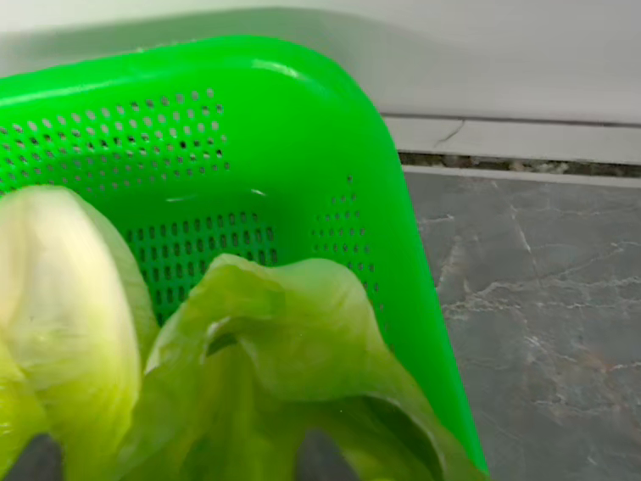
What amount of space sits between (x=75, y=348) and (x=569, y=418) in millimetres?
234

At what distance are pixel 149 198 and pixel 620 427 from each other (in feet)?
0.81

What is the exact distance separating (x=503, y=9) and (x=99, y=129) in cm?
18.9

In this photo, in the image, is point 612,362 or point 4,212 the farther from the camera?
point 612,362

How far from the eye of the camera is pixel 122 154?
27.2 centimetres

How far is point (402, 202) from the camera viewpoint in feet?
0.76

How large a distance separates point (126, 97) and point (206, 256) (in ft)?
0.33

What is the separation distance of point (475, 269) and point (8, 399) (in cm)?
23.8

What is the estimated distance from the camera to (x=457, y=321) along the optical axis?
0.33 meters

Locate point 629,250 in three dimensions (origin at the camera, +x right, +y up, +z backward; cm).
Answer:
(15.1, -0.1, -34.8)

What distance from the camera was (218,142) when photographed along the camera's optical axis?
28.2cm

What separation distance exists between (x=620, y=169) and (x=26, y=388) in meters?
0.32

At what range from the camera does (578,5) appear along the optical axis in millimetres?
267

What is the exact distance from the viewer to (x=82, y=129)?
9.90 inches

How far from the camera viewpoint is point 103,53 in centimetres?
28.1

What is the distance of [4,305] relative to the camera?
20.9 cm

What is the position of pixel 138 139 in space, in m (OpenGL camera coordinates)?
(-0.089, 0.046, -0.266)

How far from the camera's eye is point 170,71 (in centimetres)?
23.9

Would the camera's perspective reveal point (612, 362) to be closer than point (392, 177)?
No

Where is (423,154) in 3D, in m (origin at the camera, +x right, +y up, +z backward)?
(0.057, 0.049, -0.361)

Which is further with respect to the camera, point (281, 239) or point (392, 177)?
point (281, 239)
